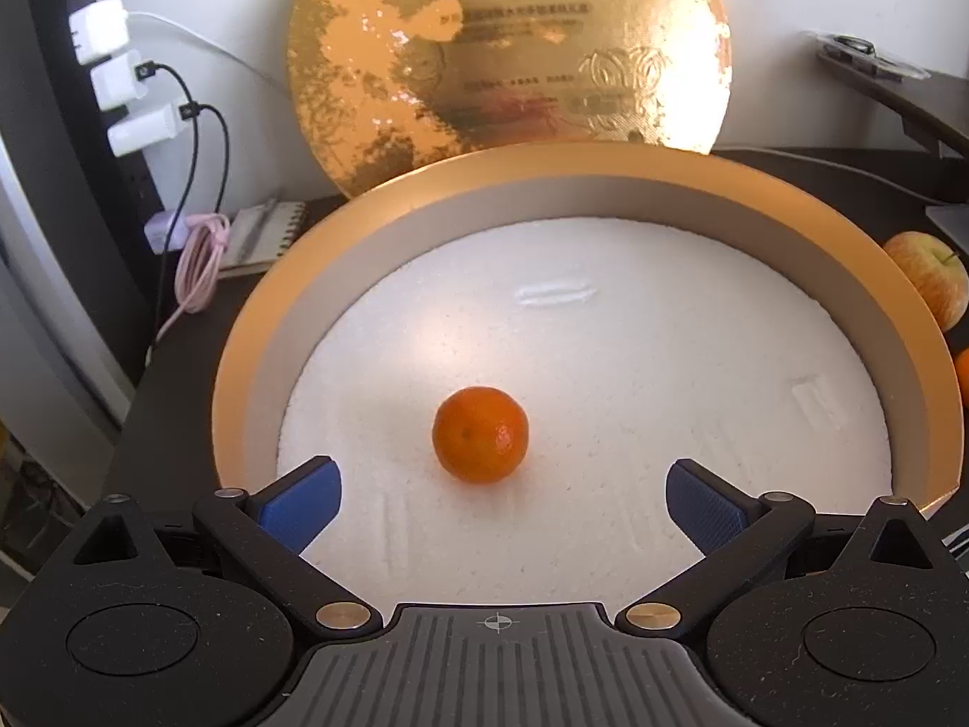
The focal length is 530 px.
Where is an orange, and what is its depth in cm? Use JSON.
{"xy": [478, 426], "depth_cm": 22.3}
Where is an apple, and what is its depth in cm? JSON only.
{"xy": [933, 266], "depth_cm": 26.0}
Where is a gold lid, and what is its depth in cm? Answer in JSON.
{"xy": [447, 27], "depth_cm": 34.2}
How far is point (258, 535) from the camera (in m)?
0.078
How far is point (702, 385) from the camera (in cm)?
27.4
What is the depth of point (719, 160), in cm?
33.0
